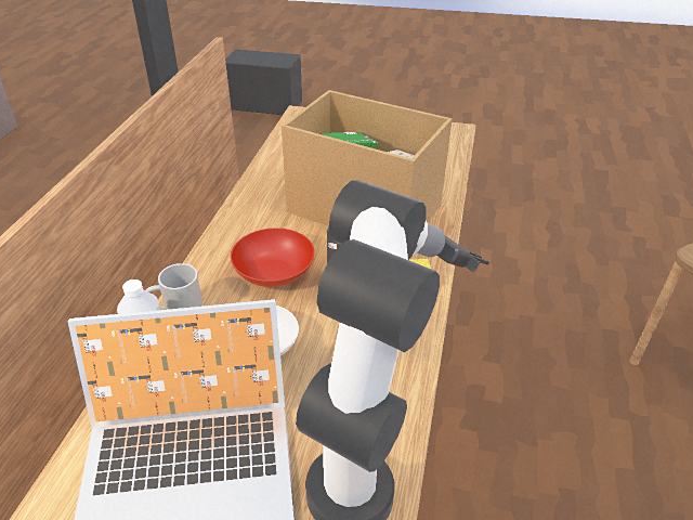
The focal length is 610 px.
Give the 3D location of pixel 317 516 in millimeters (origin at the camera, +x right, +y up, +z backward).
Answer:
(-39, -347, -831)

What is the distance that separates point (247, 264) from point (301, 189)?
0.724 feet

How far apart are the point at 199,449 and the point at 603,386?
151.6 centimetres

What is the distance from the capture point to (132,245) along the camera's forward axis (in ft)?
4.73

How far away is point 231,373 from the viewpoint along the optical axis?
0.95 meters

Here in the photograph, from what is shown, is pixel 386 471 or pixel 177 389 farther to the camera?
pixel 177 389

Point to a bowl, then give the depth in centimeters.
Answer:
(272, 257), 128.3 centimeters

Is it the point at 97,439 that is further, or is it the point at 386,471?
the point at 97,439

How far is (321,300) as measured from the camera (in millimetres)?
675

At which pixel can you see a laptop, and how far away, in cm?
[184,415], 96.1 cm

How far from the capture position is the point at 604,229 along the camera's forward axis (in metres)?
2.66

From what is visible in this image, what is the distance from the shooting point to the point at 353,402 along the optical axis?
709 mm

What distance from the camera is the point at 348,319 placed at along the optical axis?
2.189ft

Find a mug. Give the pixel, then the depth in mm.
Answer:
(177,280), 1147 mm

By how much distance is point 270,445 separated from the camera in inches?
36.43

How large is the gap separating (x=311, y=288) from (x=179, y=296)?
0.868 ft

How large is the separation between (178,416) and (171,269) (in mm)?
291

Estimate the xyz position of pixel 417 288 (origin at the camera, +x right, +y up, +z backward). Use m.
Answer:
(0.072, -0.029, -0.631)

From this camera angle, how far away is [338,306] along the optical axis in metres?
0.66
